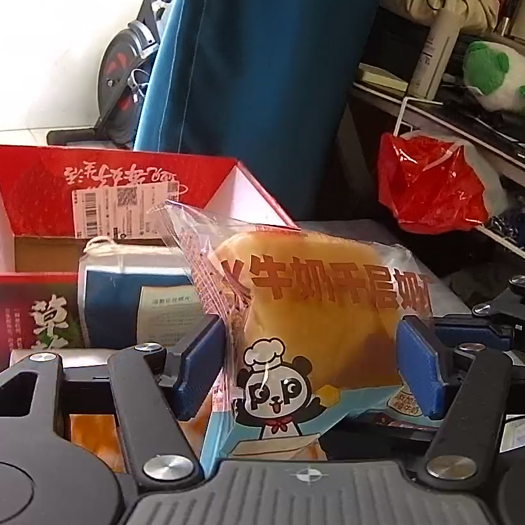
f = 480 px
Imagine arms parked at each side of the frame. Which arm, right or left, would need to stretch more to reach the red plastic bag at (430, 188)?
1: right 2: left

2

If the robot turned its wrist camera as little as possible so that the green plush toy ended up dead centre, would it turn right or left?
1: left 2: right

2

